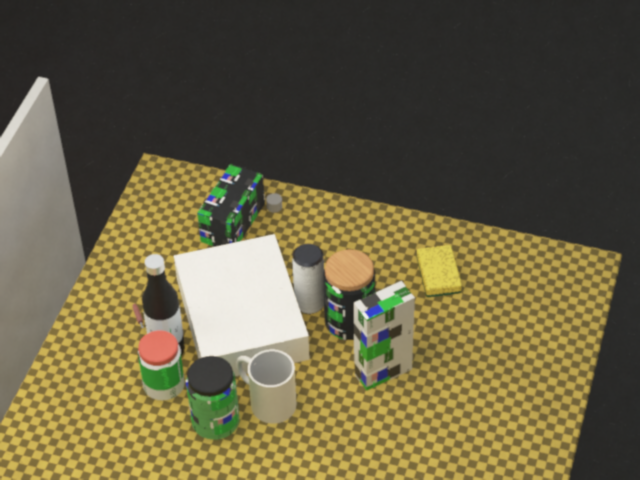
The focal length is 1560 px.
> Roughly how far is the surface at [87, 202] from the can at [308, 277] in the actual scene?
around 144 cm
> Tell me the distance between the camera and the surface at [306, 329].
around 271 cm
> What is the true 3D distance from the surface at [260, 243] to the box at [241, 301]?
around 13 cm
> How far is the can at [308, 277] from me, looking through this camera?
around 265 cm
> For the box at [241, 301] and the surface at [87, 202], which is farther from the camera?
the surface at [87, 202]
